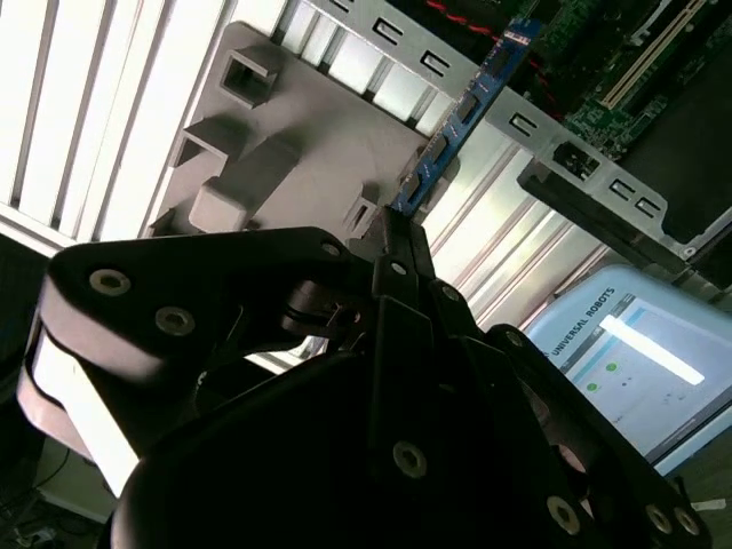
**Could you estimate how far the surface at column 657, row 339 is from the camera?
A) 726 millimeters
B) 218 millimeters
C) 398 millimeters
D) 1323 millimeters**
C)

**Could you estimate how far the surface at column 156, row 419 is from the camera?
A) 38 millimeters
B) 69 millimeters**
B)

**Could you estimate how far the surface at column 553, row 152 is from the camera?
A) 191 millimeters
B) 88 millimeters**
A)

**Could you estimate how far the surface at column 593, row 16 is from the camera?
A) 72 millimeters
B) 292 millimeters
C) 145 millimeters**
B)

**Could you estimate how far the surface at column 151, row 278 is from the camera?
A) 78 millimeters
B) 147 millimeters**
A)

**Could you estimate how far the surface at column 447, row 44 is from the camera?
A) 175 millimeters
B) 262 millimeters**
A)

